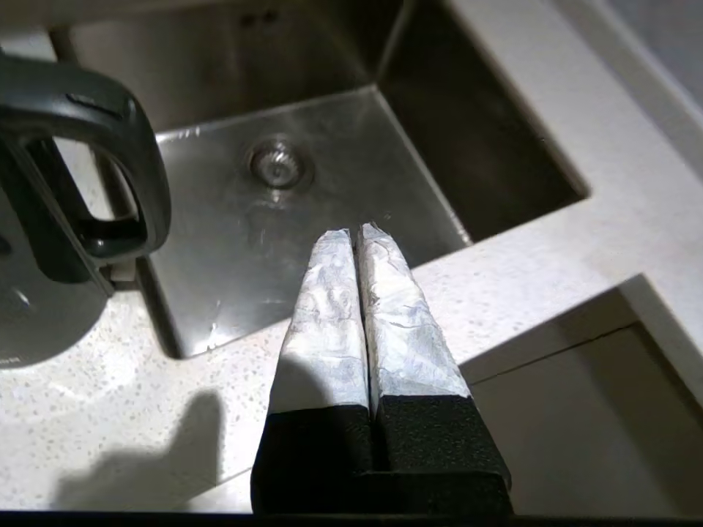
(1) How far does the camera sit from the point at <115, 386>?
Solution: 35.2 centimetres.
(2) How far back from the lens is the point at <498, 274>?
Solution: 48.9 centimetres.
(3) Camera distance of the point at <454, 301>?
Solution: 46.3 centimetres.
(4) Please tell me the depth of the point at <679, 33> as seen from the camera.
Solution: 59.0 centimetres.
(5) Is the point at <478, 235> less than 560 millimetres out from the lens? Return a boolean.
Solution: False
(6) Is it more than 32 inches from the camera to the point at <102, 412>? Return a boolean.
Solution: False
